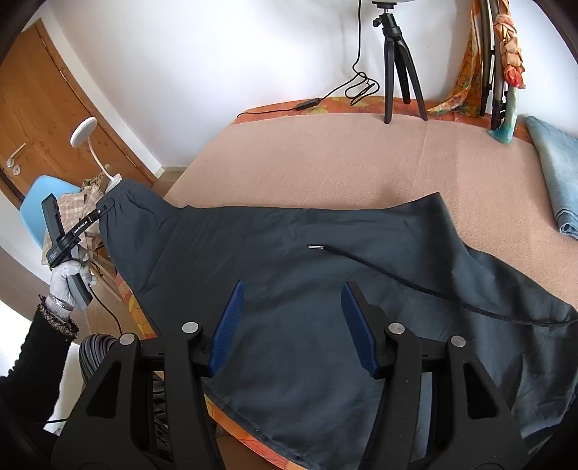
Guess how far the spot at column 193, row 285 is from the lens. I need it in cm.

30.2 cm

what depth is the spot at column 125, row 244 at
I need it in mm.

337 mm

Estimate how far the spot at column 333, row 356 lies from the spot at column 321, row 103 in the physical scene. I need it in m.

0.516 m

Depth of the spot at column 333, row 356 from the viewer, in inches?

7.4 in

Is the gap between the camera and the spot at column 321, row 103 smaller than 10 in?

Nope

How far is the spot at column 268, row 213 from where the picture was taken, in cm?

31.7 cm

